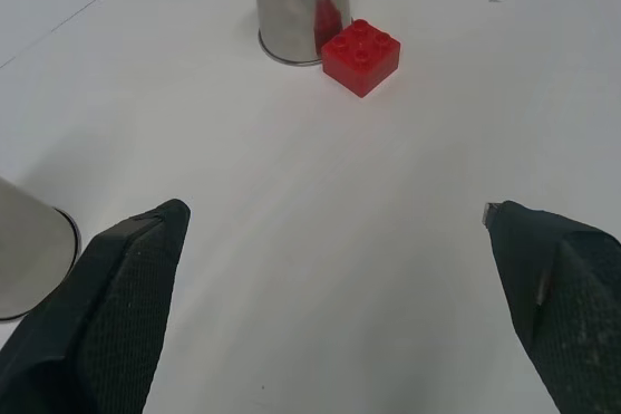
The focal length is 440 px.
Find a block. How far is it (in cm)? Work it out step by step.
Location: (361, 55)
Endpoints: (341, 83), (379, 30)
Span in the image = √((379 - 341)² + (83 - 30)²) = 65 px
Actual span ≈ 3.6 cm
Depth = focal length × actual span / span in the image = 440 × 3.6 / 65 = 24.4 cm
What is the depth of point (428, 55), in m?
0.26
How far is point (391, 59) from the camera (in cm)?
24.5
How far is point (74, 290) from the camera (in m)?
0.06
